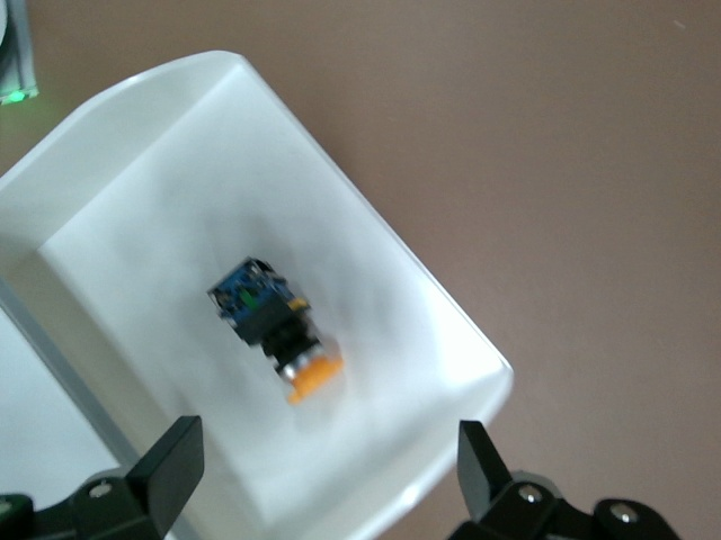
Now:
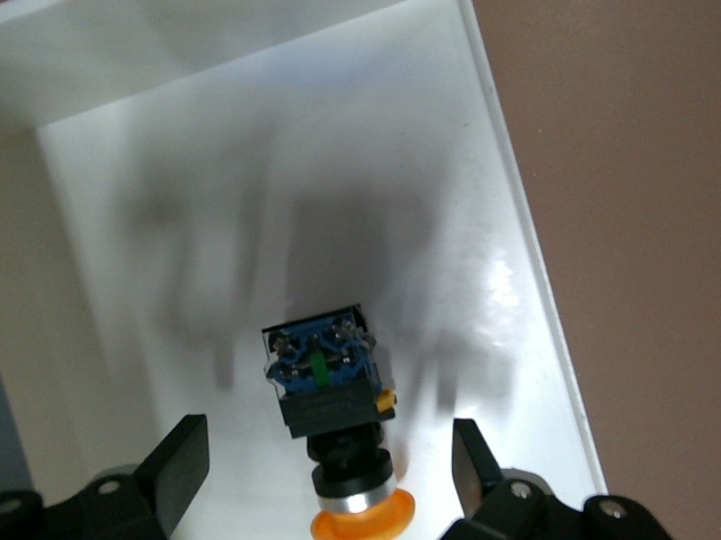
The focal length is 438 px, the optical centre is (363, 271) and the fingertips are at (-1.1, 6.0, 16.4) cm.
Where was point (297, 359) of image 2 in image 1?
[234, 300]
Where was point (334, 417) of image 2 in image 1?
[267, 323]
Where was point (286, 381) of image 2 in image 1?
[233, 316]
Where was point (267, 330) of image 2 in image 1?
[210, 292]
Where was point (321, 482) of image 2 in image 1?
[277, 363]
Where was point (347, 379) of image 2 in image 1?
[266, 297]
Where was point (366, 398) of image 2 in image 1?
[281, 304]
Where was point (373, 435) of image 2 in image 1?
[296, 324]
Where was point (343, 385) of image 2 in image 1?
[265, 302]
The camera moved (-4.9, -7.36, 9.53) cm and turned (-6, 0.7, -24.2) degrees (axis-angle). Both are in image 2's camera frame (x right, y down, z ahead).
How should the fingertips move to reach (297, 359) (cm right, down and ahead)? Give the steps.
Same point in image 1: (234, 300)
Lens distortion: small
Corrected for the turn = (234, 300) rotated by (6, -0.7, 24.2) degrees = (237, 198)
Disparity in y = 198 - 359 = -161 px
Pixels from centre = 198 - 271 = -73 px
Depth = (focal length * move down - pixels from centre * move ahead) / disparity = (438 * (-7.36) - (-73) * 9.53) / (-161) = (-3223.68 - (-695.69)) / (-161) = -2527.99 / (-161) = 15.7 cm
Right of the camera = (x - centre x) * depth / focal length = (297 - 363) * 15.7 / 438 = -2.4 cm
Down from the camera = (y - centre y) * depth / focal length = (359 - 271) * 15.7 / 438 = 3.2 cm
From the fingertips = (right, down, depth) - fingertips = (-2.4, 3.2, 15.7) - (-1.1, 6.0, 16.4) = (-1.3, -2.8, -0.7) cm
Between the fingers? no
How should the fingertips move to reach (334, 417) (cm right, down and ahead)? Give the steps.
Same point in image 1: (267, 323)
Lens distortion: small
Corrected for the turn = (267, 323) rotated by (6, -0.7, 24.2) degrees = (258, 233)
Disparity in y = 233 - 417 = -184 px
Pixels from centre = 233 - 271 = -38 px
Depth = (focal length * move down - pixels from centre * move ahead) / disparity = (438 * (-7.36) - (-38) * 9.53) / (-184) = (-3223.68 - (-362.14)) / (-184) = -2861.54 / (-184) = 15.6 cm
Right of the camera = (x - centre x) * depth / focal length = (334 - 363) * 15.6 / 438 = -1.0 cm
Down from the camera = (y - centre y) * depth / focal length = (417 - 271) * 15.6 / 438 = 5.2 cm
From the fingertips = (right, down, depth) - fingertips = (-1.0, 5.2, 15.6) - (-1.1, 6.0, 16.4) = (0.1, -0.8, -0.8) cm
Between the fingers? yes
